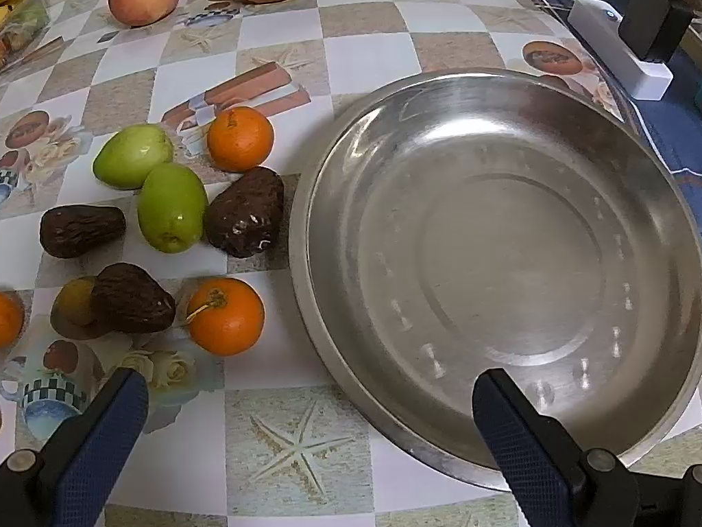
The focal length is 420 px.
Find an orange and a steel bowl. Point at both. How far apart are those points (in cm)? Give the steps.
Orange: at (242, 136), depth ≈ 22.6 cm
Steel bowl: at (474, 219), depth ≈ 21.9 cm
Offset in the image plane ≈ 13.7 cm
Depth offset = 22.6 − 21.9 = 0.7 cm
Straight-line distance = √(offset in the image plane² + depth offset²) = √(13.7² + 0.7²) = 13.7 cm
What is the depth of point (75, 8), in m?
0.414
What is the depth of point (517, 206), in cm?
22.0
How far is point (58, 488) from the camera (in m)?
0.060
